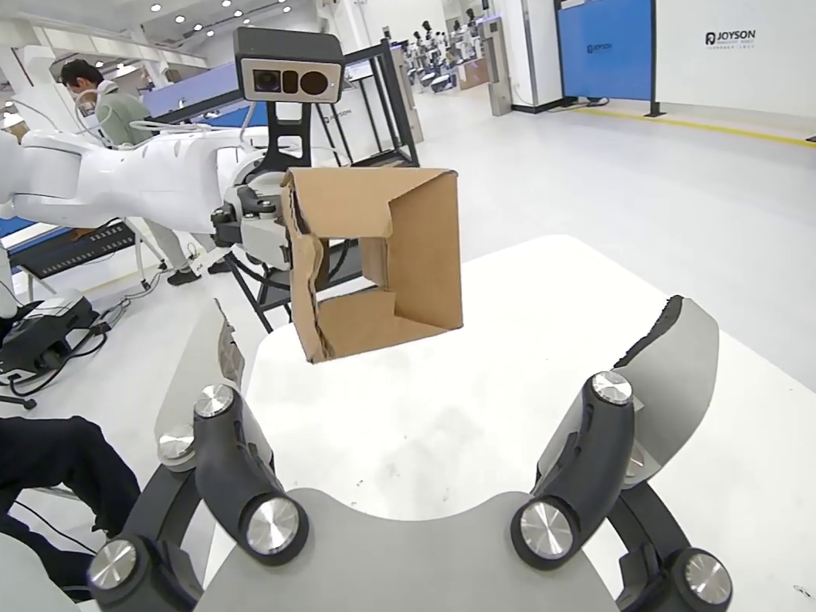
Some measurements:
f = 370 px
Q1. Camera distance of the carton?
A1. 17.8 centimeters

Q2. Judging by the image, how wide do you think the carton is?
A2. 7.9 centimeters

